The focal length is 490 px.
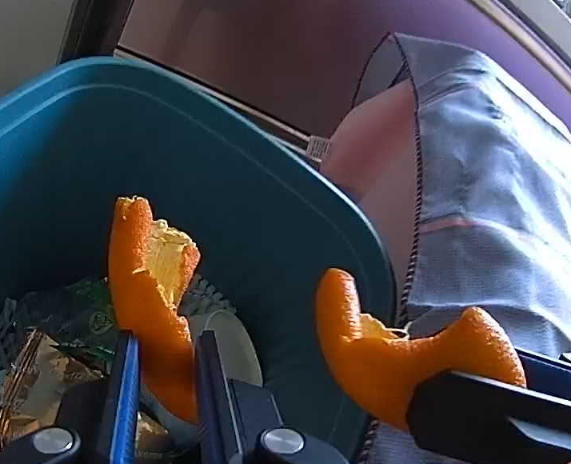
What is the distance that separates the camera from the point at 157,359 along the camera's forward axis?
11.5 centimetres

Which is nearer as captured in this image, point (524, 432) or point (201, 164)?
point (524, 432)

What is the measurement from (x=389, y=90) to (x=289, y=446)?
1.317 feet

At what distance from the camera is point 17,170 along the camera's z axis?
0.198 metres

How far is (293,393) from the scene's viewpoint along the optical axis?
23.7 centimetres

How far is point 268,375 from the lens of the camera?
0.889 ft

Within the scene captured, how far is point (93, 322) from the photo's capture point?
0.232 m

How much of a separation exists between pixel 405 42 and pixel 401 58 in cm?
2.0

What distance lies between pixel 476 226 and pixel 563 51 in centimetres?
51.5

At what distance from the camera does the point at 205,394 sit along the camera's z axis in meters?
0.094

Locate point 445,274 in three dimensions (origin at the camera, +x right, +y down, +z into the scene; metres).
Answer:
(0.069, 0.017, 0.202)

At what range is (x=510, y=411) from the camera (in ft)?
0.296

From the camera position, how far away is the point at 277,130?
67.6cm

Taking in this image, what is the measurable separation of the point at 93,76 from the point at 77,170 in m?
0.054

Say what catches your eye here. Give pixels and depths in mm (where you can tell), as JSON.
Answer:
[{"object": "white cup-like container", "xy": [231, 346]}, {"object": "curled orange peel", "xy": [147, 298], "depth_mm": 119}]

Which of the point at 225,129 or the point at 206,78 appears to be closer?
the point at 225,129

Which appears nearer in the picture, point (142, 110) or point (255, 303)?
point (142, 110)

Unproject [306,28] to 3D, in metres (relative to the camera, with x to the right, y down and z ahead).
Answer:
(0.035, -0.244, 0.564)
